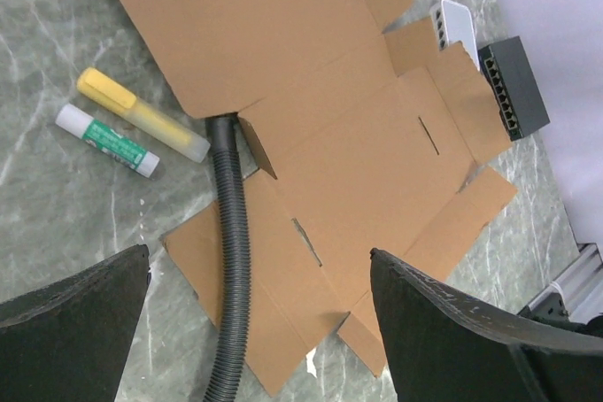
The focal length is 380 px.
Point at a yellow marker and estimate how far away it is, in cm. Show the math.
Pixel: (98, 88)
Edge pixels: (81, 76), (205, 154)
Size in pixels = sqrt((205 - 81)^2 + (154 - 76)^2) = 146 px
True size: about 11.6 cm
Distance = focal length * true size / size in pixels = 380 * 11.6 / 146 = 30.2 cm
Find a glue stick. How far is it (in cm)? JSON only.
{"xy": [74, 119], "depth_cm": 29.2}
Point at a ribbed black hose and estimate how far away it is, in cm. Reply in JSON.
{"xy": [220, 393], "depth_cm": 30.3}
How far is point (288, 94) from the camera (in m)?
0.402
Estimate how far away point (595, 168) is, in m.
0.681
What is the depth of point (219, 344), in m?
0.316
